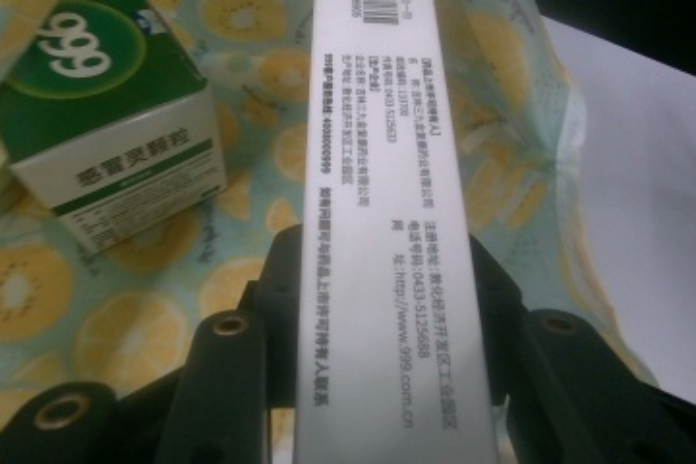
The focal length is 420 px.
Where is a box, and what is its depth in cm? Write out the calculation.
Pixel: (101, 105)
Edges: (12, 159), (196, 69)
Span in pixels = √((196 − 12)² + (159 − 69)²) = 205 px
Physical span ≈ 7.2 cm
Depth = focal length × physical span ÷ span in pixels = 420 × 7.2 ÷ 205 = 14.8 cm
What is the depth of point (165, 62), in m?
0.17
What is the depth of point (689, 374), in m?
0.22
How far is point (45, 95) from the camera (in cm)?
15.1
